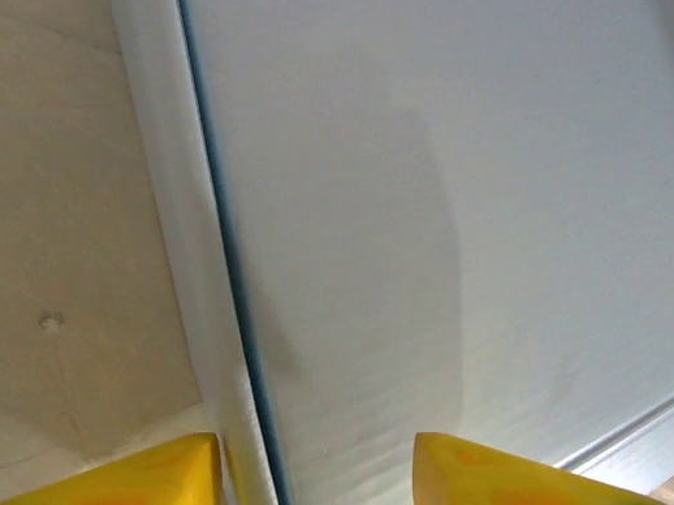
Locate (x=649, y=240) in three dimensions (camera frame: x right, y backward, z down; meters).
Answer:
(0.114, -0.191, -0.004)

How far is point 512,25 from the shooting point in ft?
0.484

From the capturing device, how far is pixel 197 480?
7.4 cm

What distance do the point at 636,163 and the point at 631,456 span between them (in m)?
0.111

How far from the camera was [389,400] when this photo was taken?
0.135 metres

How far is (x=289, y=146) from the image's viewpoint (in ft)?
0.377

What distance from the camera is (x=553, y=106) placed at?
0.522 feet

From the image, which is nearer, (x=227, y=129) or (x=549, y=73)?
(x=227, y=129)

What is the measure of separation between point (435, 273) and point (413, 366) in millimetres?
26

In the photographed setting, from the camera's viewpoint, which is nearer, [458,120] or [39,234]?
[39,234]

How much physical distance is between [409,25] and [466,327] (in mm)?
82

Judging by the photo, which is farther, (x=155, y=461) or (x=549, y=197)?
(x=549, y=197)

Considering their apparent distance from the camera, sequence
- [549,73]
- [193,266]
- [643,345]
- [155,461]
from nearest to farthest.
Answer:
[155,461], [193,266], [549,73], [643,345]

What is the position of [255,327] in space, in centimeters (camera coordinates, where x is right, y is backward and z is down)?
(-1.8, -11.4, 1.7)

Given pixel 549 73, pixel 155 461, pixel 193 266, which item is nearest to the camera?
pixel 155 461

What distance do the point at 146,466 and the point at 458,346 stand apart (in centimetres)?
9.6

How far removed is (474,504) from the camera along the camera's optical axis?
6.5 cm

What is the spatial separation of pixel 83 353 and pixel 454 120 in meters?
0.107

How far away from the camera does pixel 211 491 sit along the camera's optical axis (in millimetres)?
82

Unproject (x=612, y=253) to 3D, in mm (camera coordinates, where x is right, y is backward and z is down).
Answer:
(95, -180, 0)

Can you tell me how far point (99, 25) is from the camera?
0.304 ft

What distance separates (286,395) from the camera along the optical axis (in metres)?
0.119

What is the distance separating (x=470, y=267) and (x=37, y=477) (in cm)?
11.6
